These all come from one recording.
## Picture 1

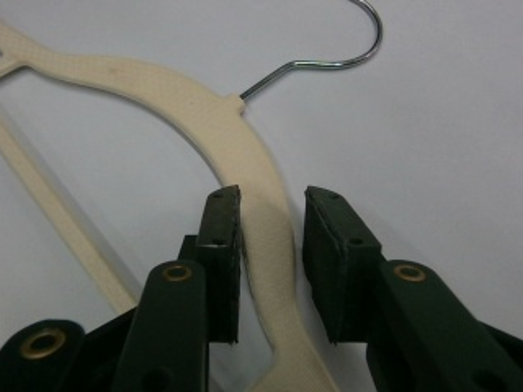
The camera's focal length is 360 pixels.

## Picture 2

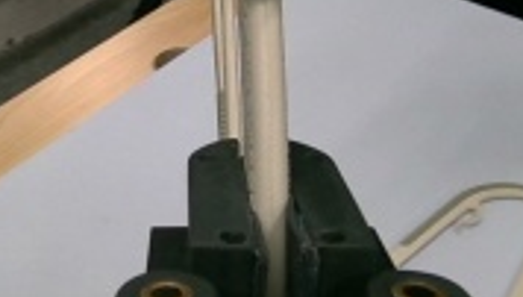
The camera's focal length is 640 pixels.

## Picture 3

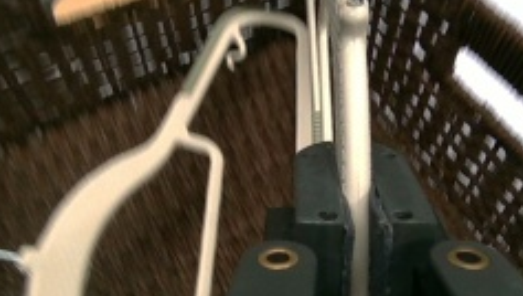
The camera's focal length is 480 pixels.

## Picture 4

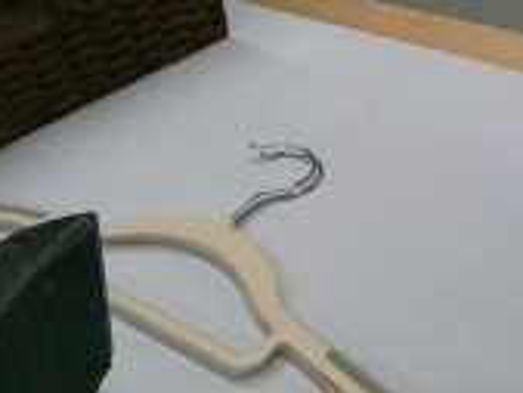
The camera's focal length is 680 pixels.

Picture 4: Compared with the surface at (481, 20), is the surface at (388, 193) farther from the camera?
No.
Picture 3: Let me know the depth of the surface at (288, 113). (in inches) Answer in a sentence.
That's 12.4 inches.
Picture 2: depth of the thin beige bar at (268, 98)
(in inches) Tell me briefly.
3.5 inches from the camera.
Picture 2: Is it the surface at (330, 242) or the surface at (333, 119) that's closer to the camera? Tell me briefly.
the surface at (330, 242)
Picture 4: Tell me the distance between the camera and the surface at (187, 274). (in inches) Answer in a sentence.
I'd say 14.1 inches.
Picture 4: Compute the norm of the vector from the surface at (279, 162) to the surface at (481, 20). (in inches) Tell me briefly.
Roughly 54.0 inches in a straight line.
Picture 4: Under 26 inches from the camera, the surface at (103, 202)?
Yes.
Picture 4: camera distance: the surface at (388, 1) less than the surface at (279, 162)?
No.
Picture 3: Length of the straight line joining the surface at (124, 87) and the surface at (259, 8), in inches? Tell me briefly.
approx 4.2 inches
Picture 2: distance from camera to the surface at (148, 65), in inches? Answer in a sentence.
It's about 24.7 inches away.
